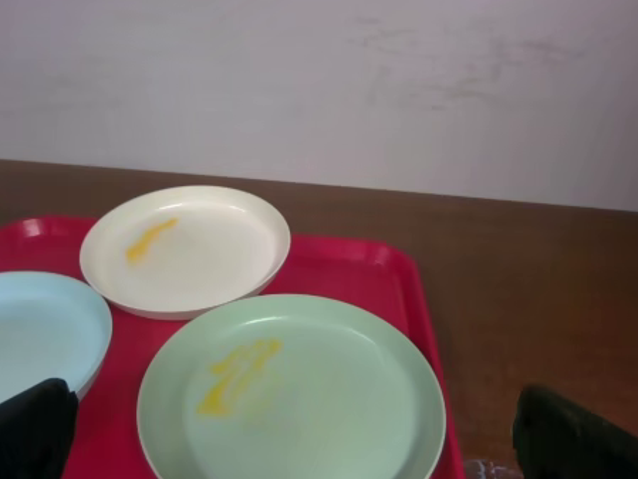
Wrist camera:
Of the spot at pixel x=292, y=158 and the cream plate at x=186, y=249, the shallower in depth is the cream plate at x=186, y=249.
The tray at x=374, y=272 sits 17.3 in from the camera.
In camera coordinates, the pale wall at x=296, y=67 has a depth of 21.7 in.
In camera coordinates, the spot at pixel x=166, y=249 has a depth of 17.1 in.
The camera's distance to the spot at pixel x=526, y=186 comes out to 23.8 in.
When the spot at pixel x=529, y=142 and the spot at pixel x=274, y=444 are compared by distance to the camera, the closer is the spot at pixel x=274, y=444.
